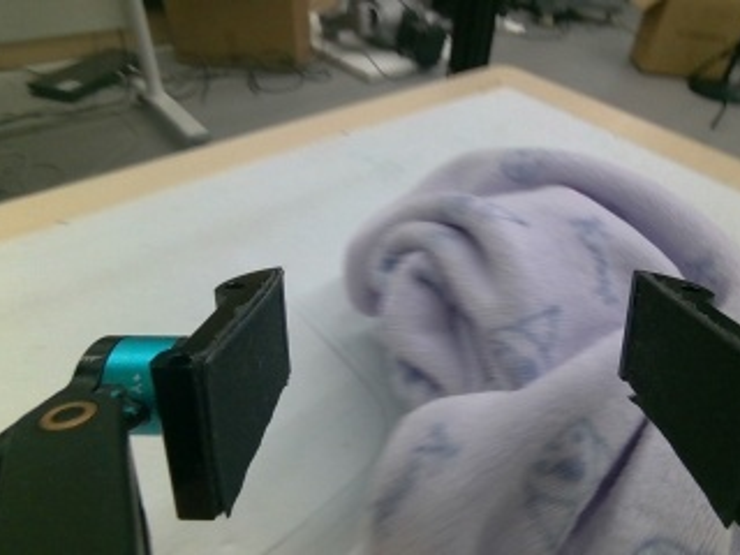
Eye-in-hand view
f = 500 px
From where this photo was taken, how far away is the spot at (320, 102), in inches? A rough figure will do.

77 inches

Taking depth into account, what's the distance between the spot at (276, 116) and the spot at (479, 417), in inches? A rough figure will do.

74 inches

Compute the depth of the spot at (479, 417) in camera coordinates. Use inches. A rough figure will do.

5 inches

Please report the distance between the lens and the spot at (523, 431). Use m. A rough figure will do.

0.11 metres

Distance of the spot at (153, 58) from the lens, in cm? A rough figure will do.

173 centimetres

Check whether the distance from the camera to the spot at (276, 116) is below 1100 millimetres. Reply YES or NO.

NO

